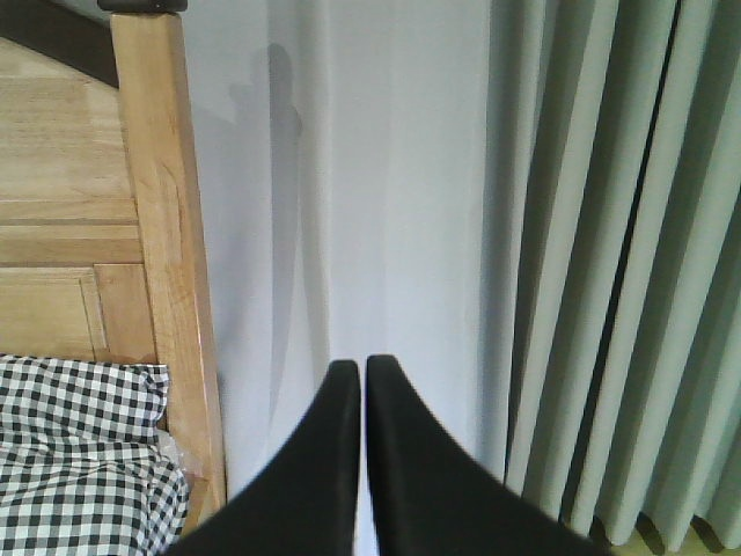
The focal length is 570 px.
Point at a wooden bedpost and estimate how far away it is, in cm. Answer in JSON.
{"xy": [147, 39], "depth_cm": 61.6}
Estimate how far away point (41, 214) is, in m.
0.70
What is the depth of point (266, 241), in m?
0.85
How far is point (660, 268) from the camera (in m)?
1.00
